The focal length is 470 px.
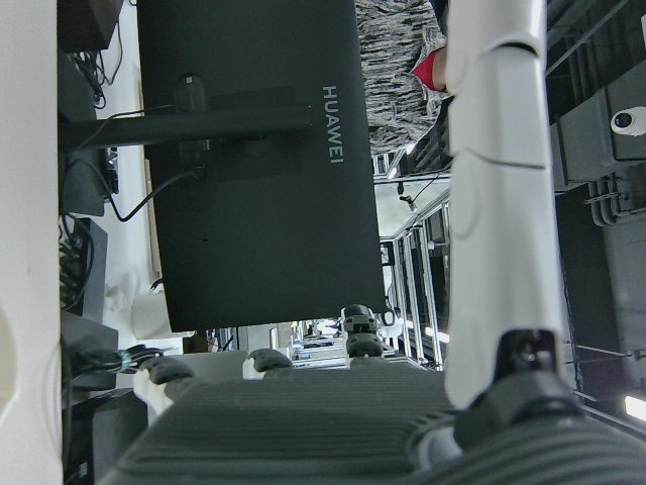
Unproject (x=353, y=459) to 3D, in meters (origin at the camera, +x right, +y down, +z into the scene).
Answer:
(0.005, 0.036, 0.078)

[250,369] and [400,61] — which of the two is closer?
[250,369]

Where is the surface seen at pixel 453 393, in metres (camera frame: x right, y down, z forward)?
(0.023, 0.027, 0.085)

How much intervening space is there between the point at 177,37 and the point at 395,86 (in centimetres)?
91.3

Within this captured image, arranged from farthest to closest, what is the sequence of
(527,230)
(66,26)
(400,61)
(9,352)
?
1. (400,61)
2. (66,26)
3. (9,352)
4. (527,230)

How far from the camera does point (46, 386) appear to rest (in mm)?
412

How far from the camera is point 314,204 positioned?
650 millimetres

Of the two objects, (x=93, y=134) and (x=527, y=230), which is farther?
(x=93, y=134)

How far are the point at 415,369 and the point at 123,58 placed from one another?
3.117ft

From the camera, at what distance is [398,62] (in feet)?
4.694

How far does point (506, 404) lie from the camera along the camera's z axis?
72 mm

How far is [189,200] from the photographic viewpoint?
2.176ft

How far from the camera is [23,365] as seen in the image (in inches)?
15.07

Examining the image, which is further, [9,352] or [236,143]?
[236,143]

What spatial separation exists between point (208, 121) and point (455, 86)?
1.677 ft

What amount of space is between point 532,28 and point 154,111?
0.659 m

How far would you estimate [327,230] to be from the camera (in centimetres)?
65.0

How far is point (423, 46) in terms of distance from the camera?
1.432 metres

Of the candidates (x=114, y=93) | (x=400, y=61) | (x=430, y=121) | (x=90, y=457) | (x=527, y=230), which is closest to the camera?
(x=527, y=230)

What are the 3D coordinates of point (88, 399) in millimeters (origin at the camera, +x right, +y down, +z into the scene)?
(-310, 202, 614)

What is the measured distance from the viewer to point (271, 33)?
0.654m

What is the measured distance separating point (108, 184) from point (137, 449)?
0.717 metres

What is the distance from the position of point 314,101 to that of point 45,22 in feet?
1.059
